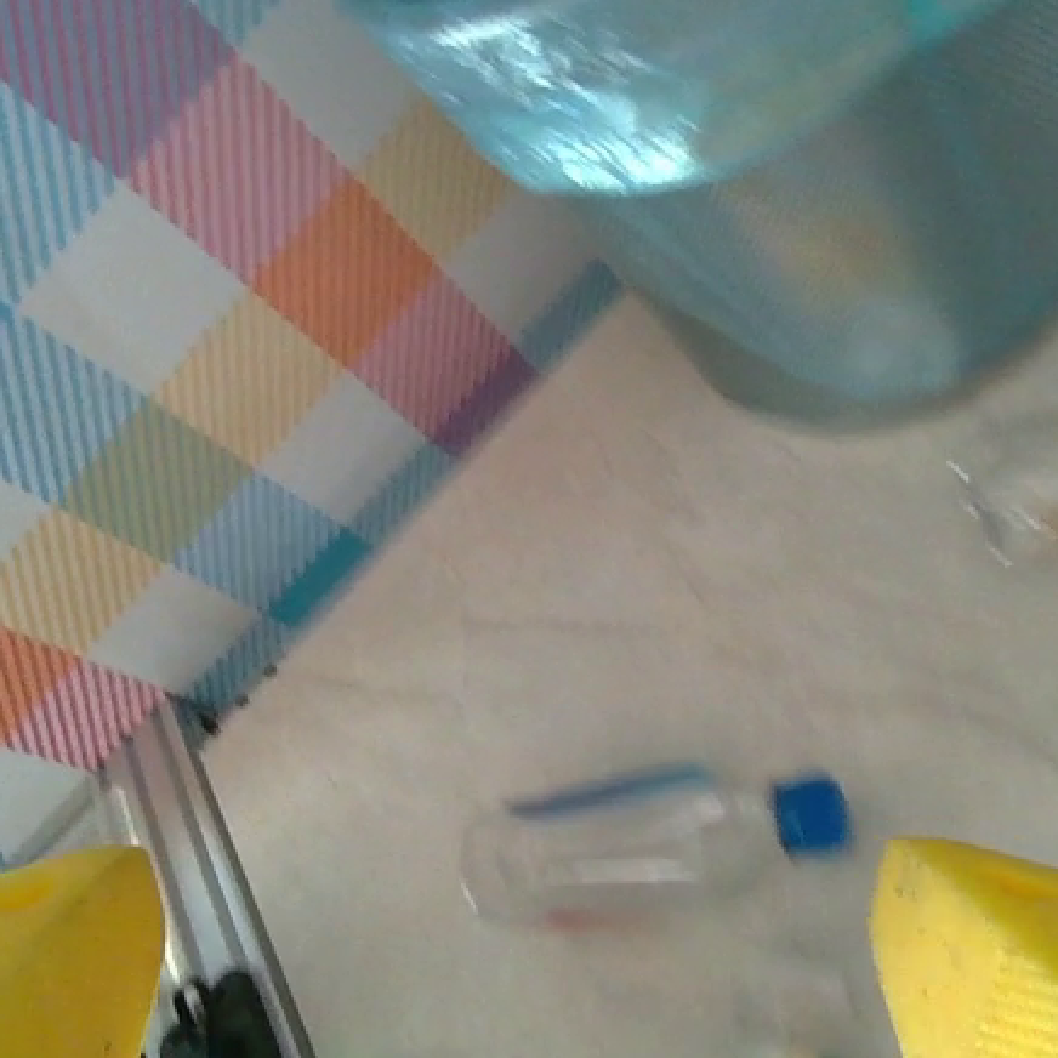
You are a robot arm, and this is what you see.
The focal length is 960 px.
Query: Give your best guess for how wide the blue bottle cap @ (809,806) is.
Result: The blue bottle cap @ (809,806): about 2.7 centimetres.
